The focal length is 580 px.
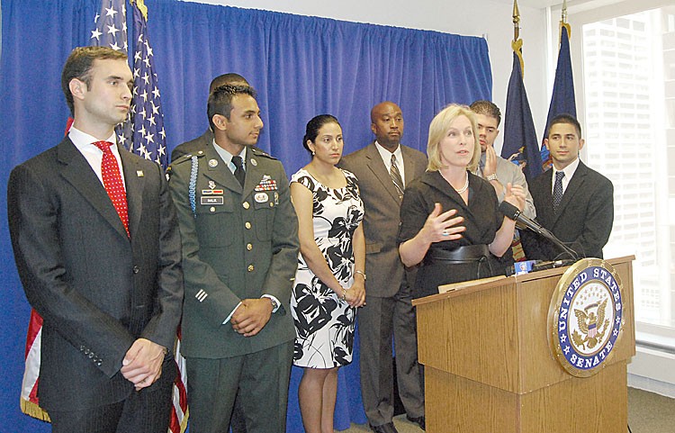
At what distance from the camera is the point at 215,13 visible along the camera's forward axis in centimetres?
337

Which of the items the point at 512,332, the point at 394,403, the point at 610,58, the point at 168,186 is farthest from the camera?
the point at 610,58

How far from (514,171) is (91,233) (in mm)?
2533

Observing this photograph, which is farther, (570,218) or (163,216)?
(570,218)

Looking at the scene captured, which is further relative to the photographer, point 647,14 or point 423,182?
point 647,14

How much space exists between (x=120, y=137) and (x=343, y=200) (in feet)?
3.81

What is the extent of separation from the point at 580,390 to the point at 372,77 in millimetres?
2503

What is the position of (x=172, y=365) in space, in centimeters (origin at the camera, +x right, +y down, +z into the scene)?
(-60, 54, 211)

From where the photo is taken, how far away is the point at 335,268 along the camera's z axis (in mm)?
3098

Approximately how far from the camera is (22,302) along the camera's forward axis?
284cm

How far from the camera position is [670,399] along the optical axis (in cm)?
390

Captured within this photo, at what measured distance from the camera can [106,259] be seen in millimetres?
1920

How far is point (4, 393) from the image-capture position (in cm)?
279

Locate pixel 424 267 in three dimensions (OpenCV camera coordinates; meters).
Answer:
(0.40, 0.23, 2.65)

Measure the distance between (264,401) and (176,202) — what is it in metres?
0.91

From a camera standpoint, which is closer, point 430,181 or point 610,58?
point 430,181

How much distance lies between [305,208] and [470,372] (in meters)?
1.27

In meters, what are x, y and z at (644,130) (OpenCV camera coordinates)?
(2.27, -0.64, 4.29)

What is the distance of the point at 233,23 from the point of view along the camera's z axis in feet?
11.2

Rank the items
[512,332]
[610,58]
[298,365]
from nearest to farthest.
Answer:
1. [512,332]
2. [298,365]
3. [610,58]

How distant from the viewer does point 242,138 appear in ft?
8.19

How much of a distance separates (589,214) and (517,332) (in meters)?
1.66

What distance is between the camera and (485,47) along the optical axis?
4.52 metres
